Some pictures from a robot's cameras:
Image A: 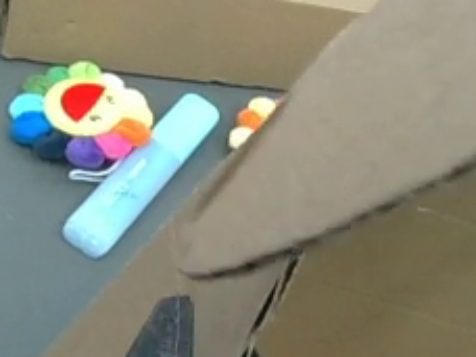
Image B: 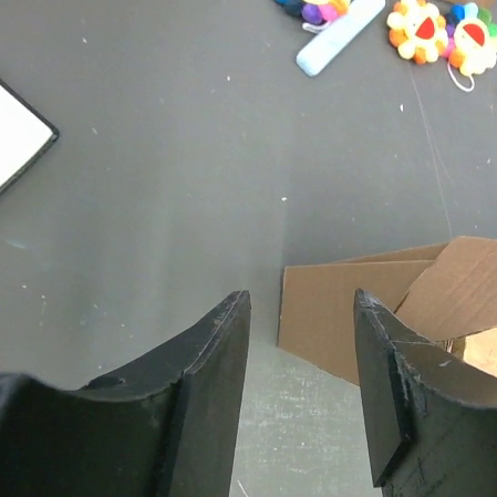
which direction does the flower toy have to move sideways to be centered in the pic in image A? right
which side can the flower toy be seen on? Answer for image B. right
